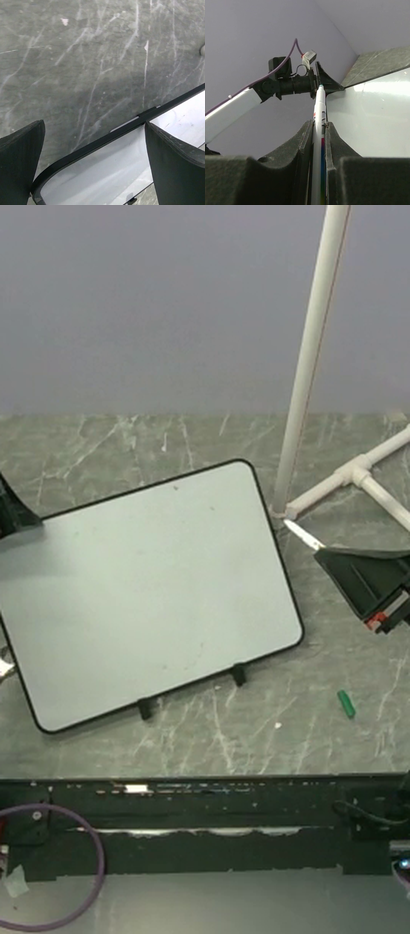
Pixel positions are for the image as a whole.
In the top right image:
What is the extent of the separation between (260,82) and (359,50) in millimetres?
693

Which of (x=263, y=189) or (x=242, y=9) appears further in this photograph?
(x=242, y=9)

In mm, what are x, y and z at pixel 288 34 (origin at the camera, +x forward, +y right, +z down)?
(872, -88, -317)

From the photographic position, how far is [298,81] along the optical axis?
59.7 cm

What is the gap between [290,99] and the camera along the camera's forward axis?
0.909 meters

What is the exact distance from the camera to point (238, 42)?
780mm

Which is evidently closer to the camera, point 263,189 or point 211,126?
point 263,189

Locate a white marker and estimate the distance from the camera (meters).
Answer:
(318, 107), 0.158 meters

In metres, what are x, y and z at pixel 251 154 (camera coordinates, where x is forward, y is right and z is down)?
(0.851, -0.245, 0.232)

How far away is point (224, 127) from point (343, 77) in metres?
0.726

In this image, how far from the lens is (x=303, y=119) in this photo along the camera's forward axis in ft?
3.121

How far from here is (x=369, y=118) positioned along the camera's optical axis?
0.500 meters

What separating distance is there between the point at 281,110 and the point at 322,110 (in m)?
0.749

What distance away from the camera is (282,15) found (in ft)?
2.795

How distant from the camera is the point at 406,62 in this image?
2.372 ft

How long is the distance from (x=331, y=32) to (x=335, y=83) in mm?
511

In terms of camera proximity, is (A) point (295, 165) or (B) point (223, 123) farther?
(B) point (223, 123)

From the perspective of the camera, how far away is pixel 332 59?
1.001 m
